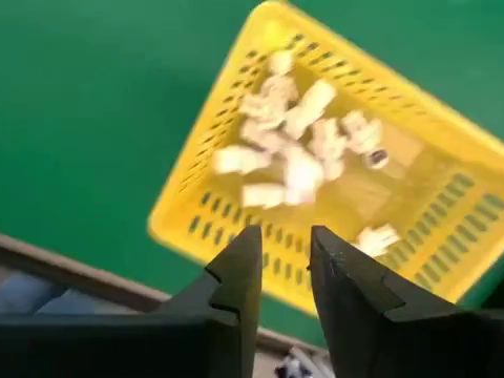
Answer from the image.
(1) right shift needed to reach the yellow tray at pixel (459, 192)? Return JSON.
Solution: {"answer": true}
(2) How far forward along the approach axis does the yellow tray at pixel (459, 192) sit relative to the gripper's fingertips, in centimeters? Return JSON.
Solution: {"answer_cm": 8.3}
